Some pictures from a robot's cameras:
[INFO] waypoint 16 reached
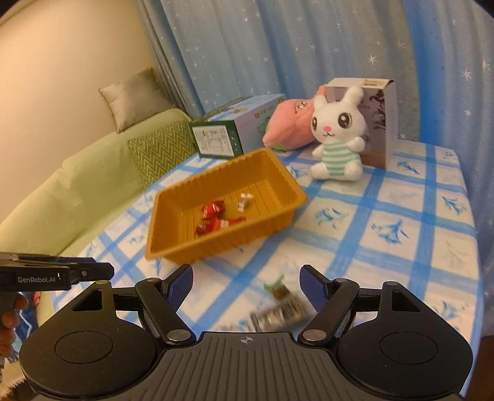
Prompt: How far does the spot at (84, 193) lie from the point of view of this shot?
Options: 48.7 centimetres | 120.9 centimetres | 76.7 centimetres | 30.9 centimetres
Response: 120.9 centimetres

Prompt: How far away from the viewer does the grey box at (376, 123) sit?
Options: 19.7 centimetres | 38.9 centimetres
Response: 38.9 centimetres

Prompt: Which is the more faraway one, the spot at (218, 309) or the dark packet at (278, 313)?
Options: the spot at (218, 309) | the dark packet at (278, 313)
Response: the spot at (218, 309)

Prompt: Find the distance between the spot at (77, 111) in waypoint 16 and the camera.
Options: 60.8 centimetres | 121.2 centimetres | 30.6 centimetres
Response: 121.2 centimetres

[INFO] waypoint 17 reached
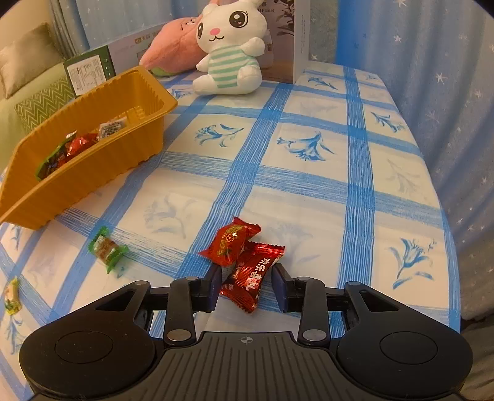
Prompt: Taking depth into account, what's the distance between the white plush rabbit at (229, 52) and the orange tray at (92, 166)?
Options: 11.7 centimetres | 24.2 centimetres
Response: 24.2 centimetres

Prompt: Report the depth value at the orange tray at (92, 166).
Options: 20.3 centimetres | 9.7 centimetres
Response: 20.3 centimetres

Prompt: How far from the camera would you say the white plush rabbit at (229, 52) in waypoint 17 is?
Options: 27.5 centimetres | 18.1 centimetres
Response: 27.5 centimetres

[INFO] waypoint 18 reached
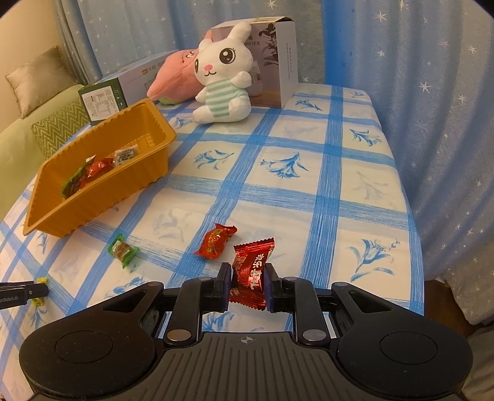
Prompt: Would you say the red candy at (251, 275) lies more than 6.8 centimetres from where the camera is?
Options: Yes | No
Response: Yes

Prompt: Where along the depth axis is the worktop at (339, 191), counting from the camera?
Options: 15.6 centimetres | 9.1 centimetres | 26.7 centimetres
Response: 26.7 centimetres

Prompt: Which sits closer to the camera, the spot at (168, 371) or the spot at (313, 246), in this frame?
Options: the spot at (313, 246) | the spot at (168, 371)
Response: the spot at (168, 371)

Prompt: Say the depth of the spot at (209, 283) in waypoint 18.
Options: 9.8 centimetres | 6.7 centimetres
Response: 9.8 centimetres

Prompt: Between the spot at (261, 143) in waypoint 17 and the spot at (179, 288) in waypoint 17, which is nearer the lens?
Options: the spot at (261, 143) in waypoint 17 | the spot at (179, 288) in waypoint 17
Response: the spot at (179, 288) in waypoint 17

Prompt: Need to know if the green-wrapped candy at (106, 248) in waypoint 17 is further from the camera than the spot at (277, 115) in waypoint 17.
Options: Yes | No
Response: No

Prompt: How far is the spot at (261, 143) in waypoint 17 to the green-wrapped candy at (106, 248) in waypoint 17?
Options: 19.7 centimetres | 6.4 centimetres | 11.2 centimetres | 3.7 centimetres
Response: 19.7 centimetres

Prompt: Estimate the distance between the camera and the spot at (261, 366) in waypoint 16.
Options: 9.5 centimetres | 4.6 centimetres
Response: 4.6 centimetres

